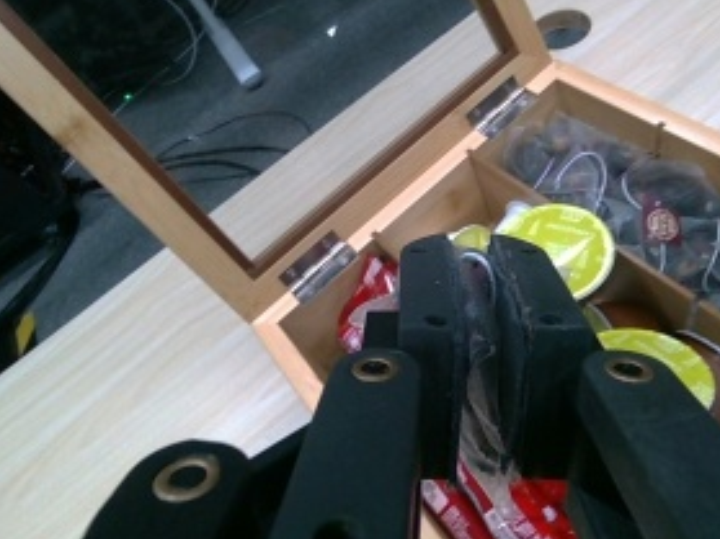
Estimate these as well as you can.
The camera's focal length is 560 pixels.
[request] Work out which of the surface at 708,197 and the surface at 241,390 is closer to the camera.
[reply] The surface at 708,197
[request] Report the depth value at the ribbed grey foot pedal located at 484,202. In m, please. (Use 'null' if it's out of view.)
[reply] null
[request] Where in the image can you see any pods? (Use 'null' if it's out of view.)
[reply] 571,241
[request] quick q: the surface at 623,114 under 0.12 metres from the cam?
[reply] No
